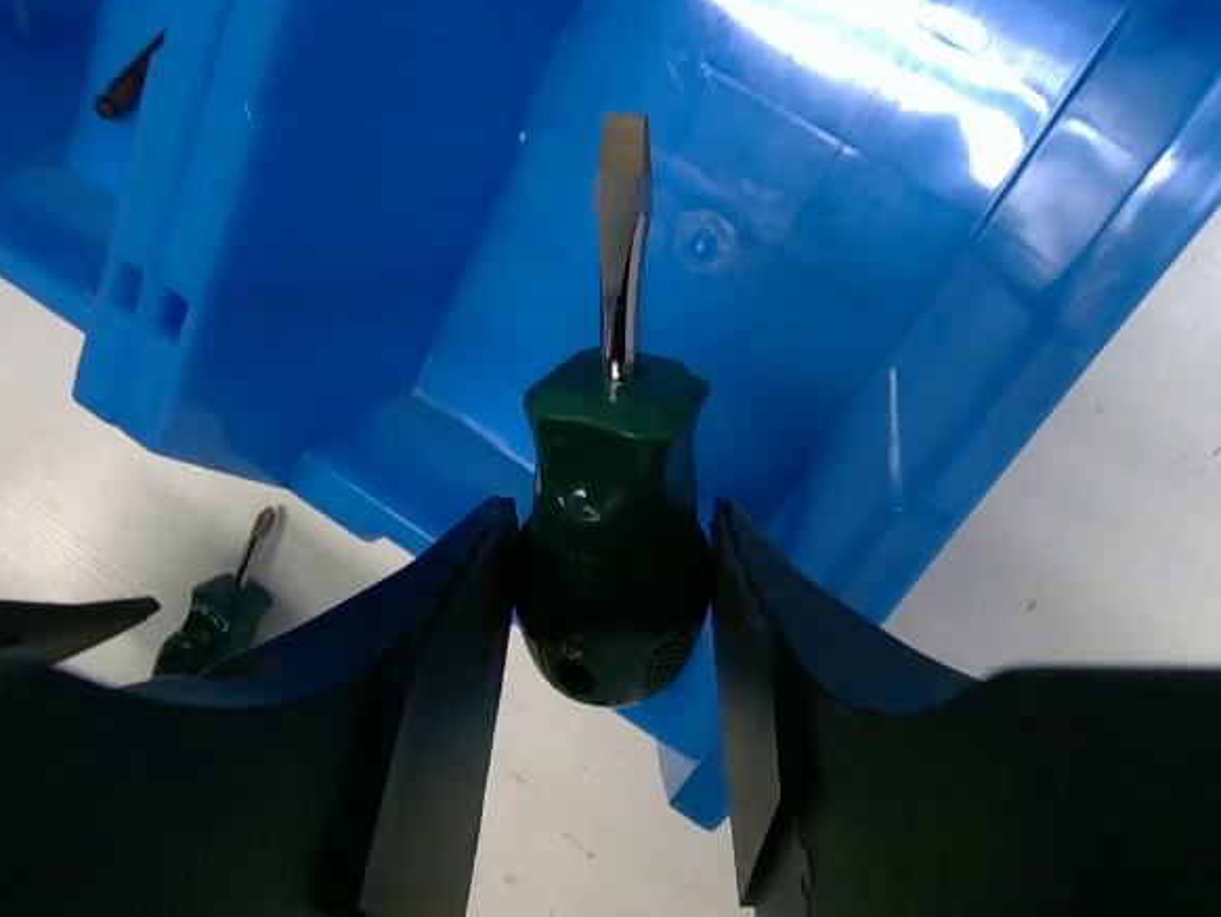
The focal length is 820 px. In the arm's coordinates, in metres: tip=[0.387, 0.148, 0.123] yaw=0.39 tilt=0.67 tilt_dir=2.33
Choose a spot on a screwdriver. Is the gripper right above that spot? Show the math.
Screwdriver: at (615, 550)
Going straight down, the gripper lands at: (616, 517)
Error right in the picture ~ 0.008 m
Error up in the picture ~ 0.005 m (measured parallel to the ground, though from here the point appears below the landing spot)
Picture right, in the arm's axes = (cos(yaw), sin(yaw)) = (cos(0.39), sin(0.39)) = (0.925, 0.380)
Picture up, in the arm's axes = (-sin(yaw), cos(yaw)) = (-0.380, 0.925)
Move = error right * picture right + error up * picture up = 0.008 * (0.925, 0.380) + 0.005 * (-0.380, 0.925) = (0.006, 0.008) m
New position = tip + move = (0.387, 0.148) + (0.006, 0.008) = (0.393, 0.156) m
Distance to move = sqrt(0.006**2 + 0.008**2) = 0.010 m
Lined up (within 0.02 m)? 0.010 < 0.02, so yes
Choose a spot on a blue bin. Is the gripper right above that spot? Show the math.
Blue bin: at (947, 129)
Going straight down, the gripper lands at: (616, 517)
Error right in the picture ~ 0.055 m
Error up in the picture ~ 0.074 m
Picture right, in the arm's axes = (cos(yaw), sin(yaw)) = (cos(0.39), sin(0.39)) = (0.925, 0.380)
Picture up, in the arm's axes = (-sin(yaw), cos(yaw)) = (-0.380, 0.925)
Move = error right * picture right + error up * picture up = 0.055 * (0.925, 0.380) + 0.074 * (-0.380, 0.925) = (0.023, 0.089) m
New position = tip + move = (0.387, 0.148) + (0.023, 0.089) = (0.410, 0.237) m
Distance to move = sqrt(0.023**2 + 0.089**2) = 0.092 m
Lined up (within 0.02 m)? 0.092 >= 0.02, so no
